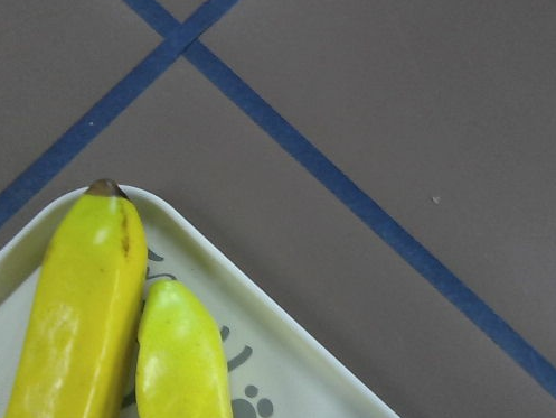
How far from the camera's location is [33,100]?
0.697 feet

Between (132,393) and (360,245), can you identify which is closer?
(132,393)

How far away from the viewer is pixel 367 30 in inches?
9.08

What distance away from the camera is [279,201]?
21.6 cm

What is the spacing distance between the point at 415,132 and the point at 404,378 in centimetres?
10.3

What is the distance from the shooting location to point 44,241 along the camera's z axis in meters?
0.199

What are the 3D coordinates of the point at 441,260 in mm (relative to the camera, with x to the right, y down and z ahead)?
(69, 22, 219)

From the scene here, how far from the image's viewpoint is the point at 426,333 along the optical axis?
214 mm

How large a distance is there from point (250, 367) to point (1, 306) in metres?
0.097

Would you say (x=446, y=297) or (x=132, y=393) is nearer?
(x=132, y=393)

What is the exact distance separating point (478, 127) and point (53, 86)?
0.181 meters

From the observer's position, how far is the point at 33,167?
0.208 m

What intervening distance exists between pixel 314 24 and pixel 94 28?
93mm

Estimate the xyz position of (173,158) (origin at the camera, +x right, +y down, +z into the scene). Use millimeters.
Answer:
(-43, -21, 214)

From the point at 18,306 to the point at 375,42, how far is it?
0.599ft

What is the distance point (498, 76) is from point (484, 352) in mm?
121

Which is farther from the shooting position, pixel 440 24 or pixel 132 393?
pixel 440 24

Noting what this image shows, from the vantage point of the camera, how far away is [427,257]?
218 mm

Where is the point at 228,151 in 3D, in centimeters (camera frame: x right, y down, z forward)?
(-2.0, -2.4, 21.7)

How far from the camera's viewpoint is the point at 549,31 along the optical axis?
0.784 ft

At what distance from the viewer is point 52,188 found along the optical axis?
20.8cm
